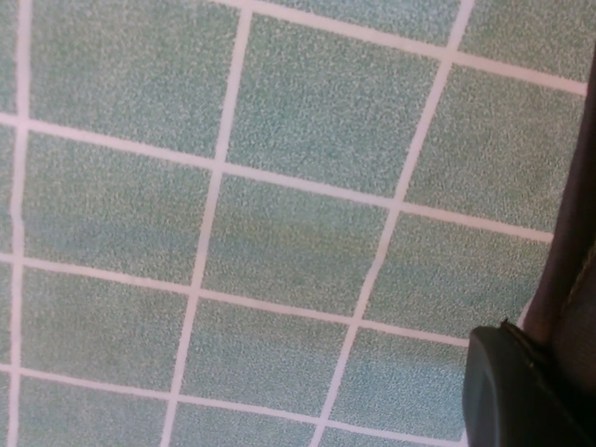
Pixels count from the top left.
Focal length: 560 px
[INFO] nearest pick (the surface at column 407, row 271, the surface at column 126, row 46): surface at column 126, row 46
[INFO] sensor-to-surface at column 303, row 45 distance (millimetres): 146
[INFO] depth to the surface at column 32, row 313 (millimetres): 178
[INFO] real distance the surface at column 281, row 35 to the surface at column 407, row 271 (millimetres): 78
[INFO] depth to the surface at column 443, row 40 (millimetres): 145
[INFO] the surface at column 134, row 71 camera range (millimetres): 149
